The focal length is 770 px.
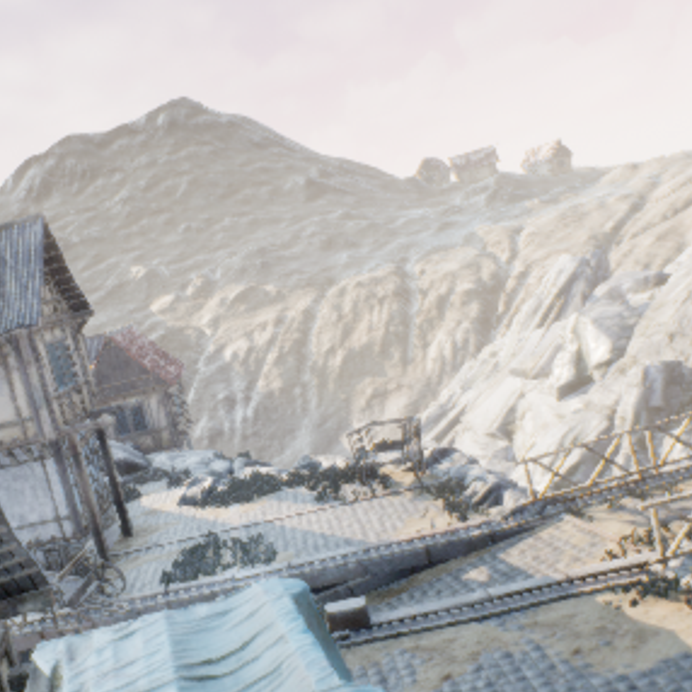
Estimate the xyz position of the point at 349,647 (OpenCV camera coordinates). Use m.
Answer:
(-0.02, 5.43, 13.84)

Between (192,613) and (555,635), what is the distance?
6.87 m

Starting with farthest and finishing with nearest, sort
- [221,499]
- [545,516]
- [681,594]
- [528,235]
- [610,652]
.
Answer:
[528,235] > [221,499] > [545,516] > [681,594] > [610,652]

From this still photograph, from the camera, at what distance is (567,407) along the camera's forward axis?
45.7 m

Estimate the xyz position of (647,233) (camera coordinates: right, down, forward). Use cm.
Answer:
(2209, -827, 6592)

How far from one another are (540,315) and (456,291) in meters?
18.1

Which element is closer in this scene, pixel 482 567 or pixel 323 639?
pixel 323 639

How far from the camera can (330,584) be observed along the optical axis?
1761cm

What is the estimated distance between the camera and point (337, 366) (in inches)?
2639

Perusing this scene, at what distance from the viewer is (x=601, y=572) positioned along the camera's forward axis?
14925mm

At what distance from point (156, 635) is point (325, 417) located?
177 feet

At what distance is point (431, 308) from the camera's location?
229 feet

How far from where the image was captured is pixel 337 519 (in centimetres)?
2102

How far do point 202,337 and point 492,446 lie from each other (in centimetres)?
3813

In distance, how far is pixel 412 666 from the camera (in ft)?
42.3

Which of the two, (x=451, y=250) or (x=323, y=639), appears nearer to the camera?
(x=323, y=639)

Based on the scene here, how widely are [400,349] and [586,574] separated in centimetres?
5233

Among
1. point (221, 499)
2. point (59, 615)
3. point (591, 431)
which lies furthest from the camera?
point (591, 431)

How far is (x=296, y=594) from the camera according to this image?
8.91 meters

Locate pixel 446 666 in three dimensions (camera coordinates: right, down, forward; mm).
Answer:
(1506, 5195, 12730)

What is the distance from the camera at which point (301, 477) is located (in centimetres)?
2563

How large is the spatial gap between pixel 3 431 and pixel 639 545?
49.4 feet

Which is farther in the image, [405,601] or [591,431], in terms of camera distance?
[591,431]
